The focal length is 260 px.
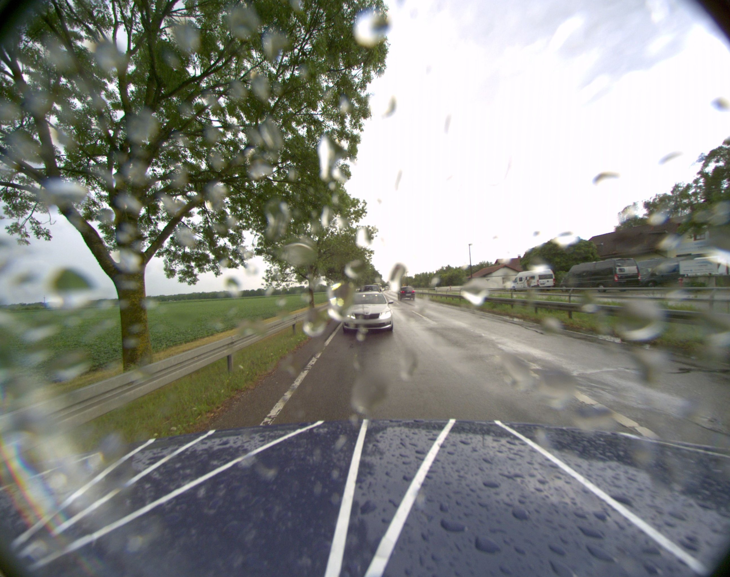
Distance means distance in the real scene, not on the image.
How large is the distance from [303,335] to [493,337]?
20.2 feet

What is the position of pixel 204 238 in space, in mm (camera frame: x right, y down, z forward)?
(-6953, -2246, 10988)

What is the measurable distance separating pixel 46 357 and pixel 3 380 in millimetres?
4609

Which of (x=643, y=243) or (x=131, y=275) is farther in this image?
(x=643, y=243)

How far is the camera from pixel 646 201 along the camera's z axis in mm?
50464

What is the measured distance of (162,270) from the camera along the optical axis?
10.6 metres

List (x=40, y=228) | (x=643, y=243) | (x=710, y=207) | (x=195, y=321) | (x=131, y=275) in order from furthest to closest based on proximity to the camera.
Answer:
(x=643, y=243)
(x=195, y=321)
(x=710, y=207)
(x=40, y=228)
(x=131, y=275)

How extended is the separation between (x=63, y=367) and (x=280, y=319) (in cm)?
1466

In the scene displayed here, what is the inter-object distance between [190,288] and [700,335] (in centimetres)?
1703

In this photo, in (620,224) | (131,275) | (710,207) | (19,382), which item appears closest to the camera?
(131,275)

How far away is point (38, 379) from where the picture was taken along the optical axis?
9610mm

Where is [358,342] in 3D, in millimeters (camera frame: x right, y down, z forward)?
(-253, 1592, 7978)

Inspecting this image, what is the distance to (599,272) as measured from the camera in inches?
882

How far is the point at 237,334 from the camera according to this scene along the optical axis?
1689cm

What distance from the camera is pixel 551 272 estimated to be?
98.3ft

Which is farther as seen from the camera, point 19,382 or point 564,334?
point 19,382

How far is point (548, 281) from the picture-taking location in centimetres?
2997

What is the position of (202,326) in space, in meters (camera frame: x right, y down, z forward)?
(-13.57, 2.94, 21.17)

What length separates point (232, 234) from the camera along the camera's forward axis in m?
11.1

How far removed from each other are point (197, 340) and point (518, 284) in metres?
35.8

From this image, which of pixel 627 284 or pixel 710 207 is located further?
pixel 627 284

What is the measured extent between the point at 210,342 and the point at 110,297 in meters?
9.27

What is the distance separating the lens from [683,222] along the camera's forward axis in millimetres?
17236
